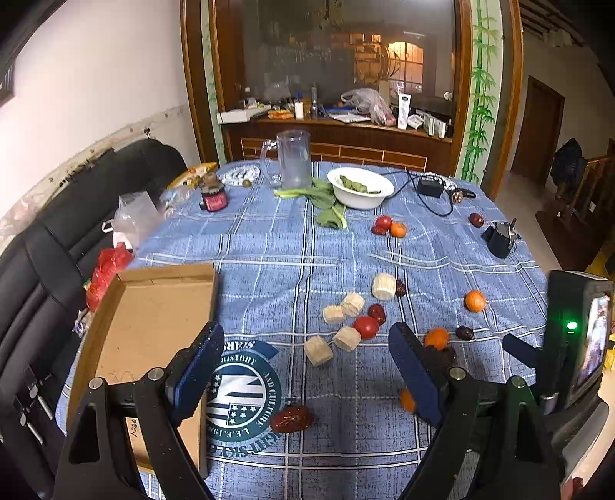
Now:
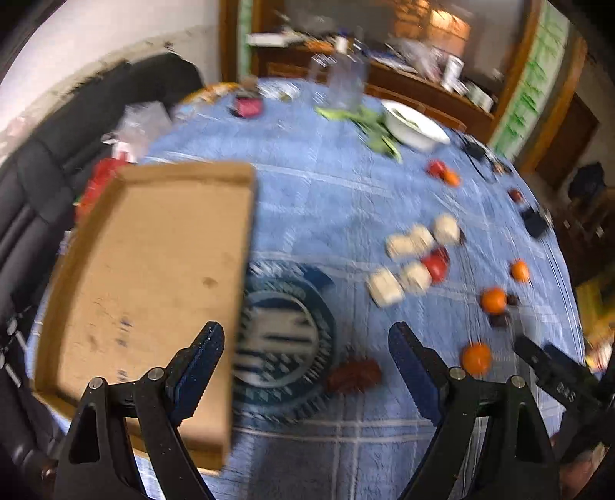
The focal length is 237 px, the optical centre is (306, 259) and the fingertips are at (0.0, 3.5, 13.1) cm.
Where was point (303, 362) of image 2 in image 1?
[256, 410]
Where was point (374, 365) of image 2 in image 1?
[310, 410]
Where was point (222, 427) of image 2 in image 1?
[198, 455]
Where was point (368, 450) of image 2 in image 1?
[308, 475]
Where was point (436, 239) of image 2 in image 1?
[375, 296]
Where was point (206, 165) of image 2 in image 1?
[180, 268]
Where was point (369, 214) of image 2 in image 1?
[310, 289]
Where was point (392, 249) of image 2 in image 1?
[325, 317]
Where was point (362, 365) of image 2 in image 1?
[301, 410]
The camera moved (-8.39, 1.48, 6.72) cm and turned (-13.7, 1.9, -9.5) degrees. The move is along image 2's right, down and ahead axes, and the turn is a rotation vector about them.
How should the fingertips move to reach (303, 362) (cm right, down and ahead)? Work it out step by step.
Same point in image 1: (256, 410)
Lens distortion: too large to triangulate
Estimated depth ≈ 18.4 cm
Right of the camera ≈ -0.3 cm
Down from the camera ≈ 8.6 cm
From the fingertips = (right, down, depth) − fingertips = (-0.3, 8.6, 18.4) − (0.0, 3.5, 13.1) = (-0.3, 5.1, 5.3) cm
Between the fingers? no
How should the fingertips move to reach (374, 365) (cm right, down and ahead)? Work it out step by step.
Same point in image 1: (310, 410)
Lens distortion: too large to triangulate
Estimated depth ≈ 16.7 cm
Right of the camera ≈ 5.3 cm
Down from the camera ≈ 8.4 cm
From the fingertips = (right, down, depth) − fingertips = (5.3, 8.4, 16.7) − (0.0, 3.5, 13.1) = (5.3, 4.9, 3.6) cm
Between the fingers? no
